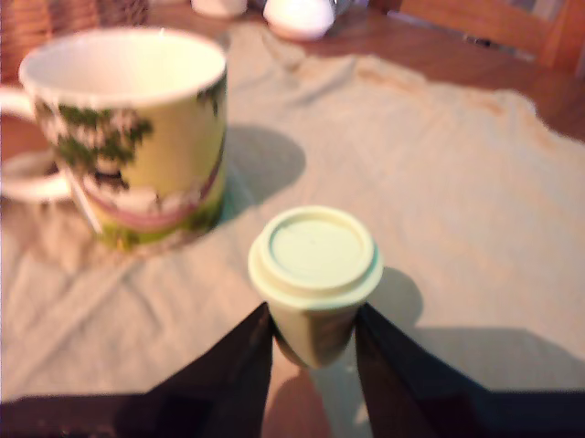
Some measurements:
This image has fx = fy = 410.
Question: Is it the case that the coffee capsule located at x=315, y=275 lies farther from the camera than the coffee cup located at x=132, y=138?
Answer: No.

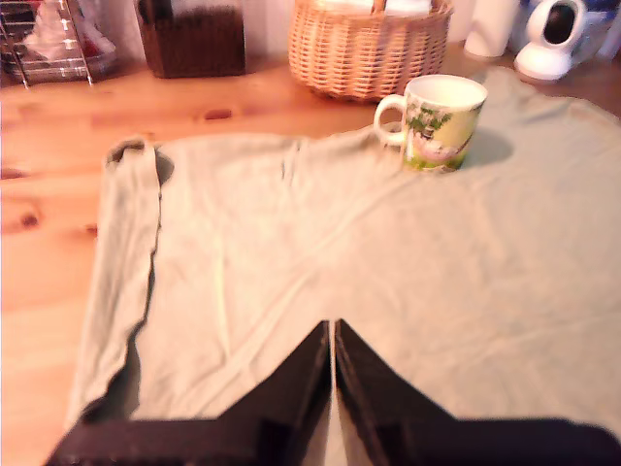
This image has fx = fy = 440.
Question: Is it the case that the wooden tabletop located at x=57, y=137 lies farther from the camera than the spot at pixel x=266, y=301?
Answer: Yes.

